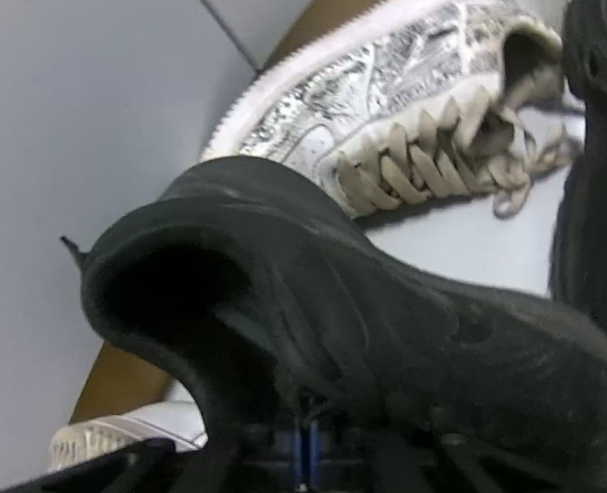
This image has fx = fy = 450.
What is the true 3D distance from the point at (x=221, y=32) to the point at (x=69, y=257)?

15.3 centimetres.

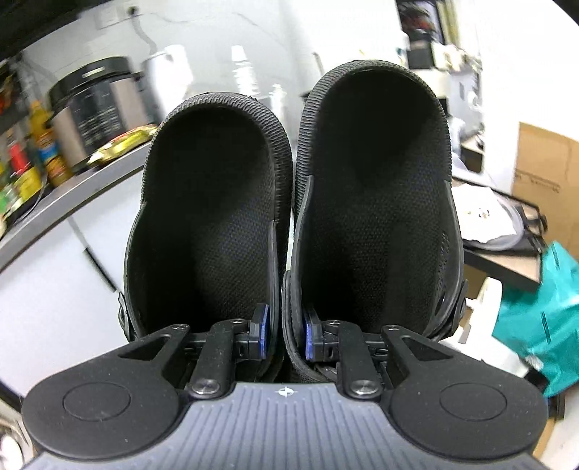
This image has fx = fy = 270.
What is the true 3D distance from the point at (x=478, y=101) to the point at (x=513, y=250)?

139.5 centimetres.

